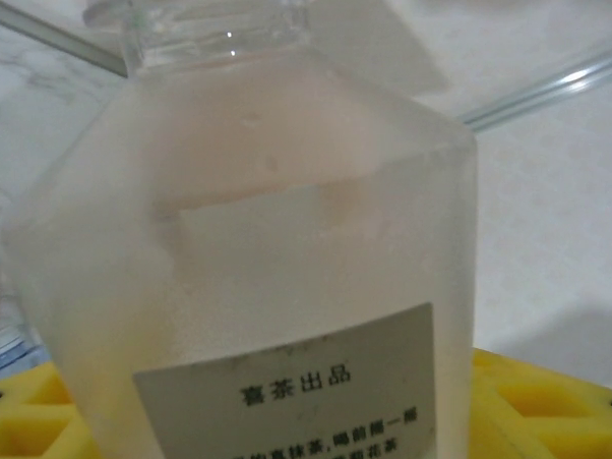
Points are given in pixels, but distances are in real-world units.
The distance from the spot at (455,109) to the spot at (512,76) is 11.2cm.
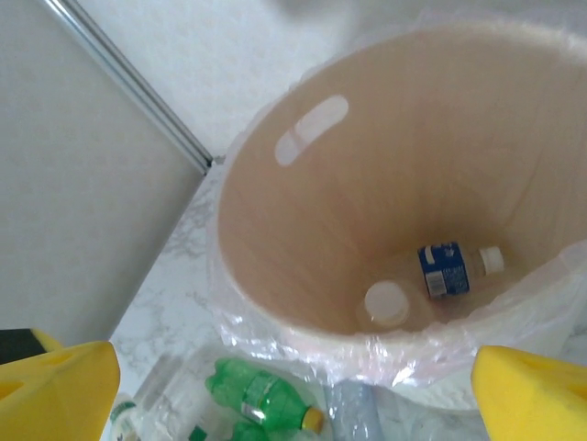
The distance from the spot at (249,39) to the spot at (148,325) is 54.3cm.
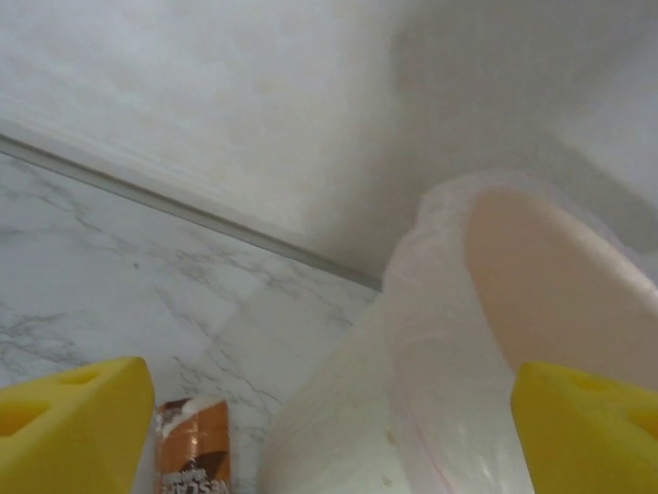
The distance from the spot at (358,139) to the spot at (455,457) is 38.2cm.
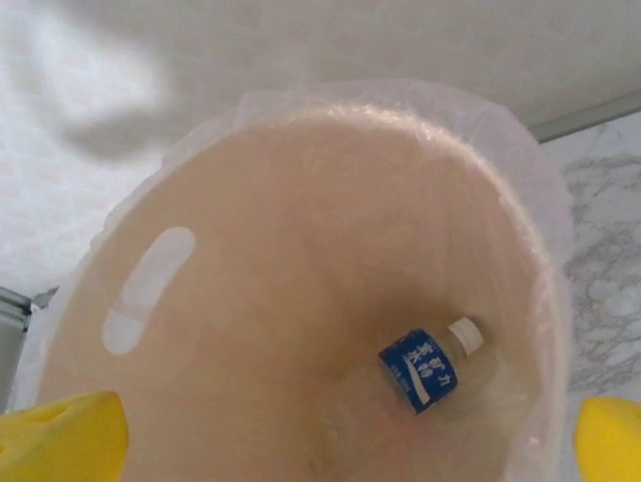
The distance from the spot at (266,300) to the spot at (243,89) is 22.4cm.
